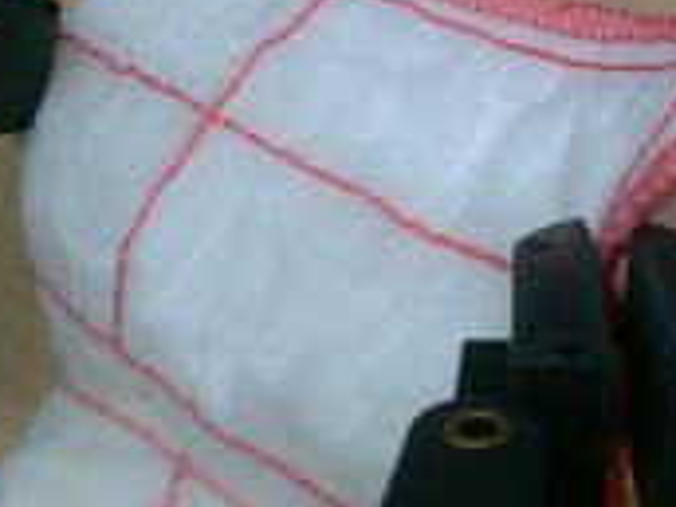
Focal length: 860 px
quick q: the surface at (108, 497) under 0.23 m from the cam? yep
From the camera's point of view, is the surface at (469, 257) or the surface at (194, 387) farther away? the surface at (194, 387)
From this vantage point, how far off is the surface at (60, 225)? roughly 0.153 m
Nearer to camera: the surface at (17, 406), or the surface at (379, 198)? the surface at (379, 198)
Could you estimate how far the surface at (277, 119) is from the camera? roughly 0.138 m
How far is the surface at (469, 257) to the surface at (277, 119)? roughly 0.046 m
